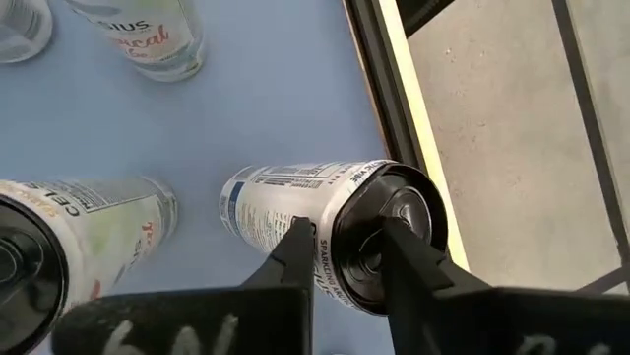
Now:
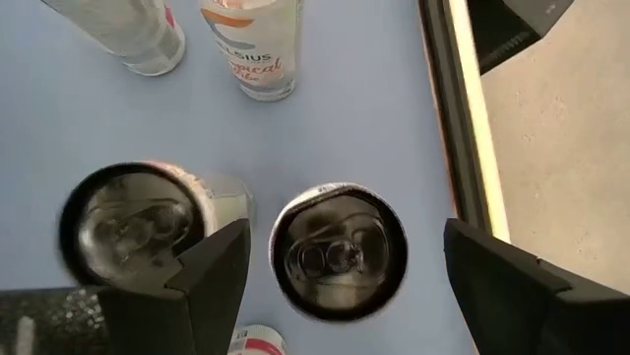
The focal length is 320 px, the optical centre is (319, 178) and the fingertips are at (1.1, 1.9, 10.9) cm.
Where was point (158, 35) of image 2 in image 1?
[0, 7]
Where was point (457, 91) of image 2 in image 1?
[381, 44]
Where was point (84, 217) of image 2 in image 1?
out of view
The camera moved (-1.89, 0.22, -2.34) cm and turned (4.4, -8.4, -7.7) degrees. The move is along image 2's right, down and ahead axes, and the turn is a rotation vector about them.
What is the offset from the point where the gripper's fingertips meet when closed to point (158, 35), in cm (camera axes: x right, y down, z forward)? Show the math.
Match in image 1: (0, 7)
Lens distortion: too large to triangulate
Depth by eye ~ 22.3 cm
Right of the camera ~ -11.3 cm
Down from the camera ~ -10.1 cm
From the fingertips = (right, down, depth) - fingertips = (-11.3, -10.1, 22.3) - (1.1, 1.9, 10.9) = (-12.4, -12.0, 11.4) cm
Between the fingers? no
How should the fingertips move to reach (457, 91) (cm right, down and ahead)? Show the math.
Match in image 1: (381, 44)
Lens distortion: small, but the point shifts too little to triangulate reliably
Depth by eye ~ 27.5 cm
Right of the camera ~ 12.0 cm
Down from the camera ~ -7.6 cm
From the fingertips = (right, down, depth) - fingertips = (12.0, -7.6, 27.5) - (1.1, 1.9, 10.9) = (10.9, -9.5, 16.6) cm
Between the fingers? no
